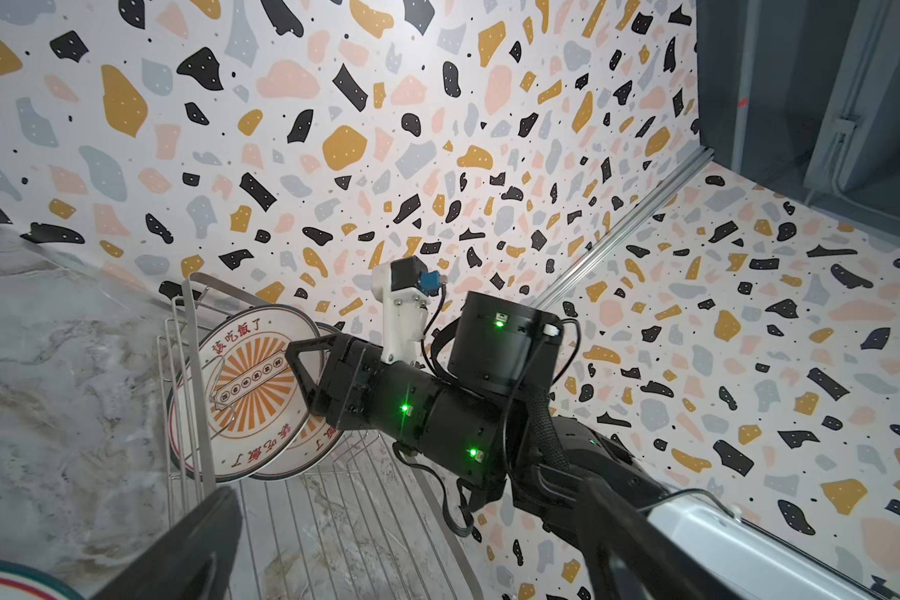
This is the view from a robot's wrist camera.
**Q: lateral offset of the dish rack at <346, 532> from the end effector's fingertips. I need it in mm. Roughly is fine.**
Left by 78 mm

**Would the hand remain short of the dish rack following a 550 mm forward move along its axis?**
No

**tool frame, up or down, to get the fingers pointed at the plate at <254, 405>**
Down

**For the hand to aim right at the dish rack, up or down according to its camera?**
Down

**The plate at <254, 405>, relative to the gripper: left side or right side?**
Left

